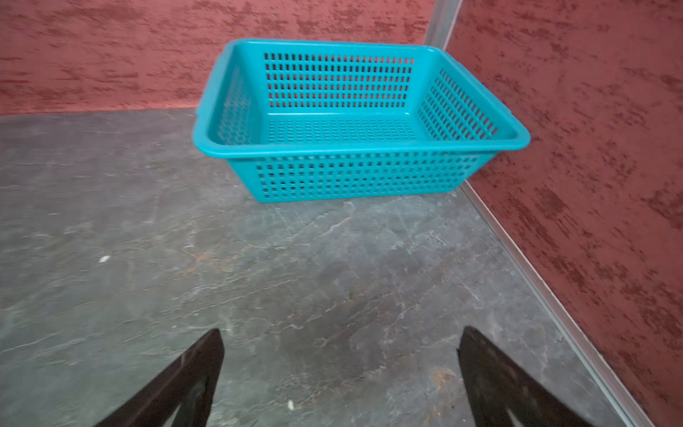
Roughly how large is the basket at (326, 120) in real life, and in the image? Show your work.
Physical size ≈ 34.8 cm
Edge pixels: (197, 118), (526, 130)
Apparent size = √((526 − 197)² + (130 − 118)²) = 329 px
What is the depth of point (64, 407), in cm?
17.6
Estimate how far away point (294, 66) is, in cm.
39.1
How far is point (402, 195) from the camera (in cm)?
33.8
